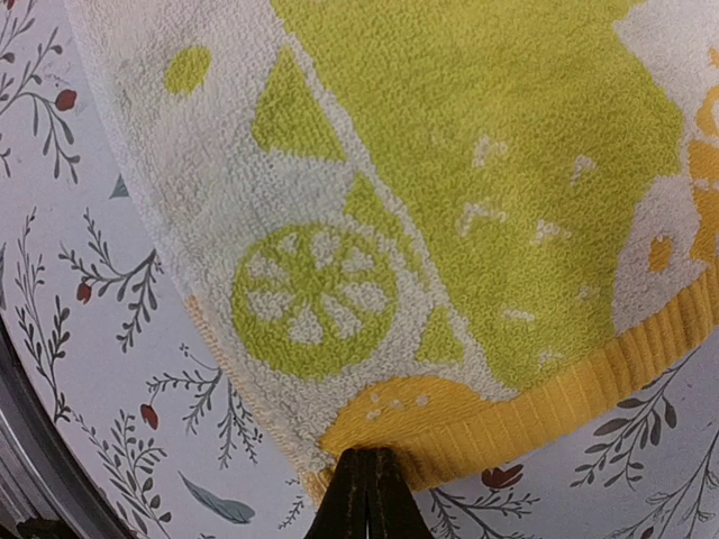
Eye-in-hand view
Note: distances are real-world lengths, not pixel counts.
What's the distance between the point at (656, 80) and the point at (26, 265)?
198 millimetres
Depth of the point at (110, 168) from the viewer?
89 millimetres
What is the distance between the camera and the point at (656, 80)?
65 millimetres
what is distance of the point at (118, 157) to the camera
86 millimetres
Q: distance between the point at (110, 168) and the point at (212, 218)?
40 millimetres
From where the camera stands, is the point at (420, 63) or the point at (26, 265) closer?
the point at (420, 63)
